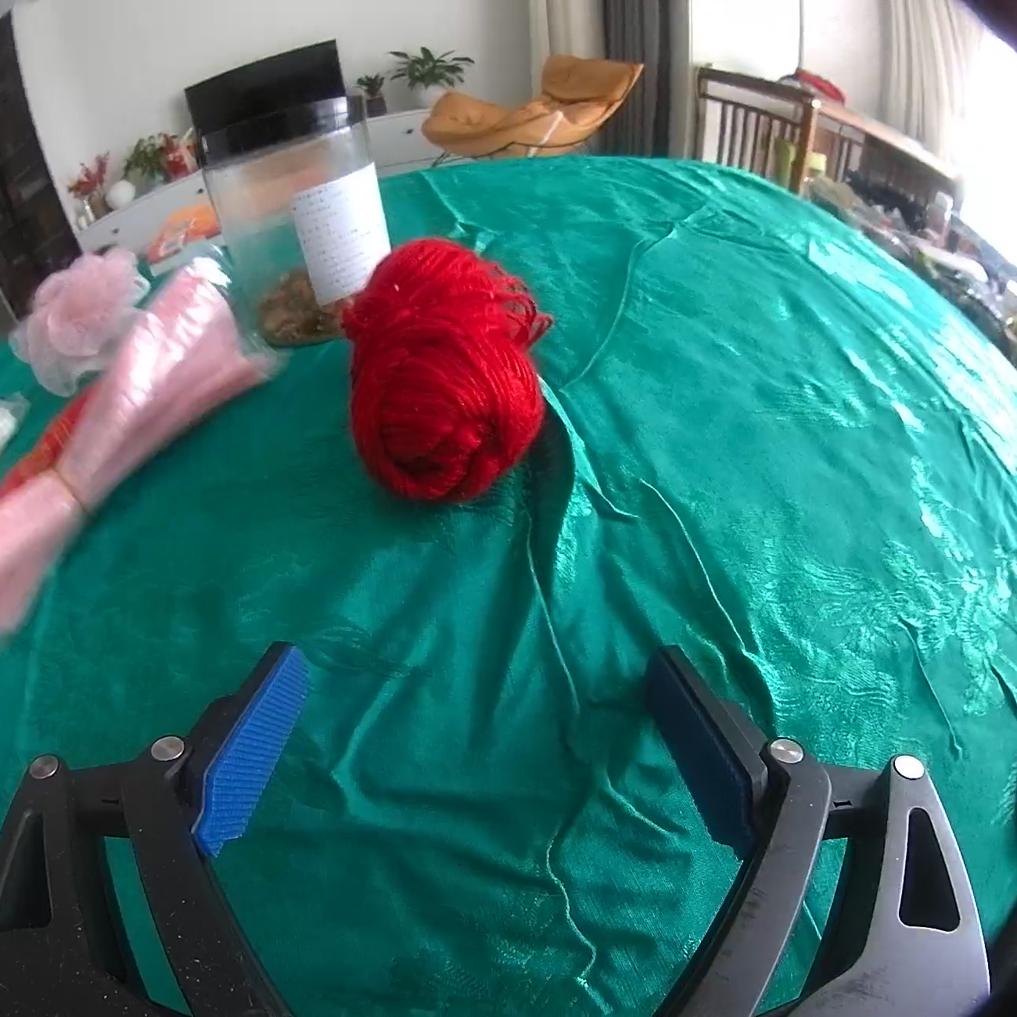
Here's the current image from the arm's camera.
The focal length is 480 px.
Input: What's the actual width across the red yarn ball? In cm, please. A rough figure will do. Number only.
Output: 6
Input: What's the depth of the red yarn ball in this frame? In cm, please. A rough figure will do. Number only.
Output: 12
